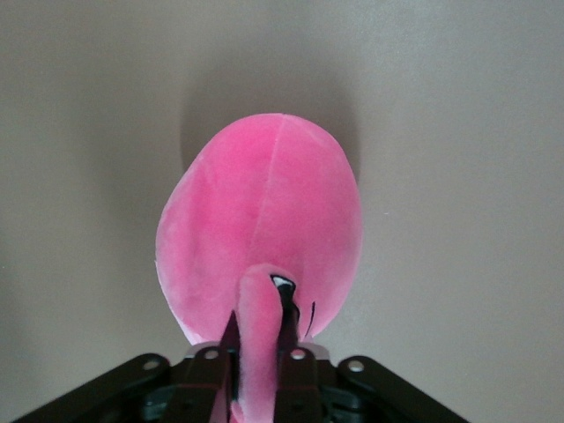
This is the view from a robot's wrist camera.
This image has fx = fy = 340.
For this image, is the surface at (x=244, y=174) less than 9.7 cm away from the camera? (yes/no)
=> No.
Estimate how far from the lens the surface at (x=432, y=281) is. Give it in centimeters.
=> 31.0 cm.
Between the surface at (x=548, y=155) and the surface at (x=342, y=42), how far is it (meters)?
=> 0.173 m.
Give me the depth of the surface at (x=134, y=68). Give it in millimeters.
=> 271 mm.
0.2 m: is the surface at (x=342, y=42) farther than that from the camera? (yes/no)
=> Yes.
